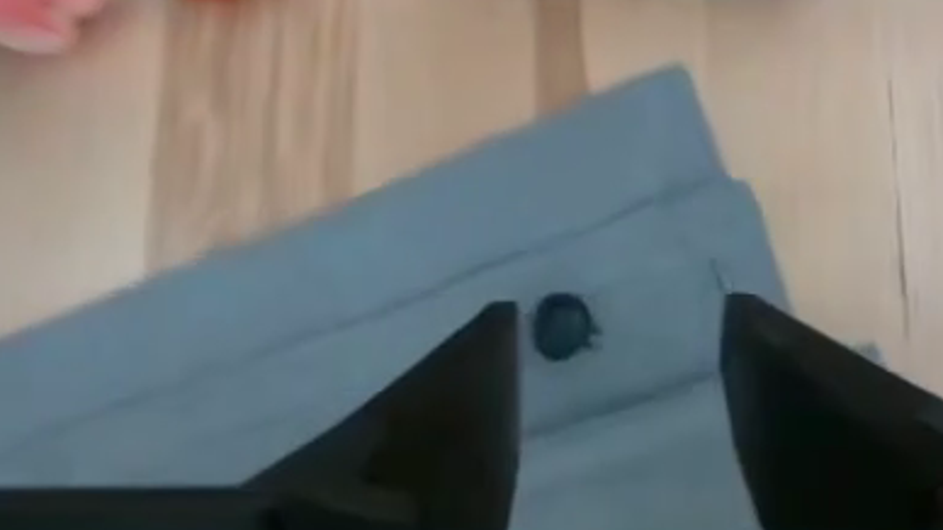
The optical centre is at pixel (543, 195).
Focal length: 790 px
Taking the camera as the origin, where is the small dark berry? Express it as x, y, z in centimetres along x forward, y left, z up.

(17.9, -0.5, -3.0)

